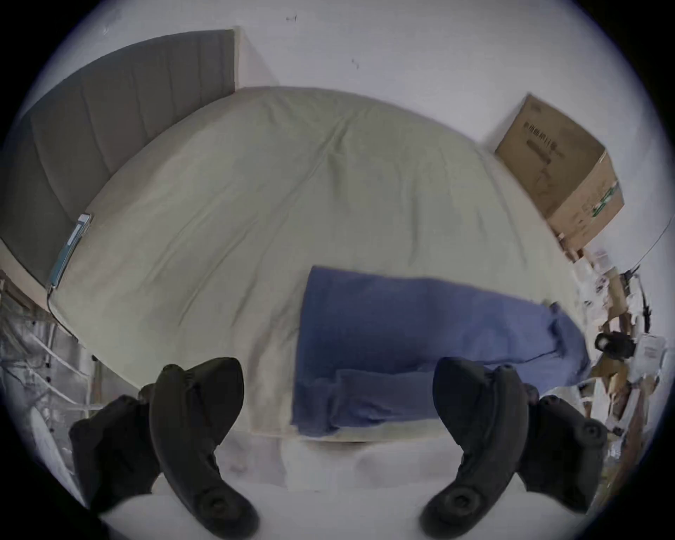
Query: Checking: how far is the spot at pixel (384, 319) from my camera right now?
Result: Roughly 199 mm from the viewpoint.
Query: Need the closer of the spot at pixel (398, 199) and the spot at pixel (236, 236) to the camera.
Result: Pretty sure it's the spot at pixel (236, 236).
Query: Tell me which of the shirt at (419, 336) and the spot at pixel (265, 436) sits nearer to the lens. If something is missing from the image, reply "None".
Result: the spot at pixel (265, 436)
